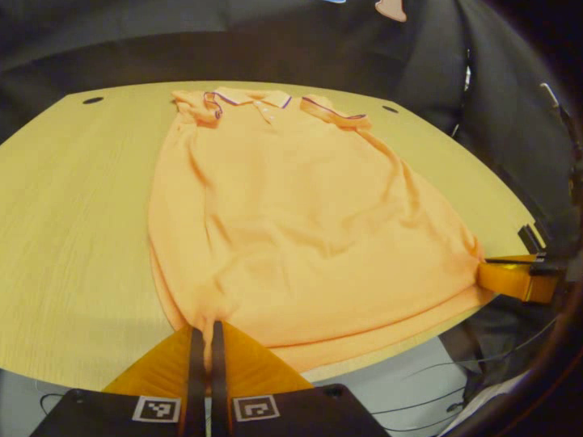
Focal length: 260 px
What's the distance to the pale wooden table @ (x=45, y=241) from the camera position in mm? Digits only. 157
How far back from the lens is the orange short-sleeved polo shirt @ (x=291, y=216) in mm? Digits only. 248
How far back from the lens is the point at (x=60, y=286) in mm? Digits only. 134
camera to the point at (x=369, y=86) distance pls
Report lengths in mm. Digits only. 818
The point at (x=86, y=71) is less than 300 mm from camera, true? no
